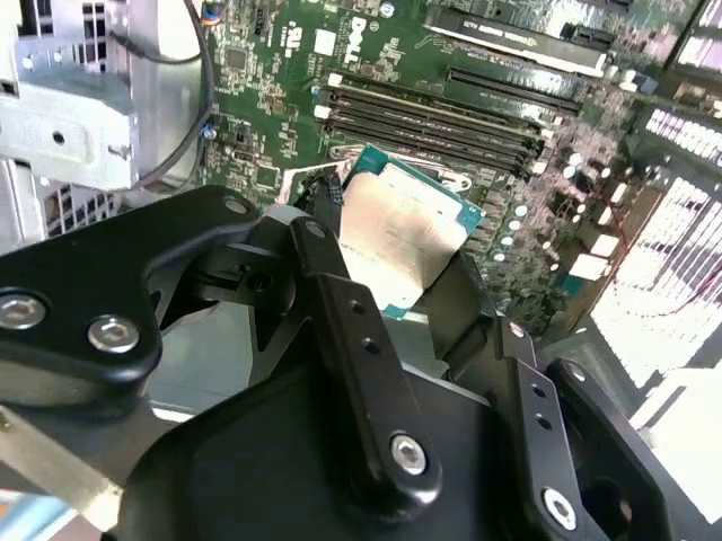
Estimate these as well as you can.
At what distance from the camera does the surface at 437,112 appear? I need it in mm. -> 294 mm
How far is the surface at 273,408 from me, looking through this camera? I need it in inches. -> 2.6 in
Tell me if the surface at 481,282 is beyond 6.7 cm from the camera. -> Yes
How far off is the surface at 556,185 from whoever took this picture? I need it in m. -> 0.322 m
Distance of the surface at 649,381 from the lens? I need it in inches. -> 10.2 in
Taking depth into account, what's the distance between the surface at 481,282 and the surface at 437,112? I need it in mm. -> 189 mm
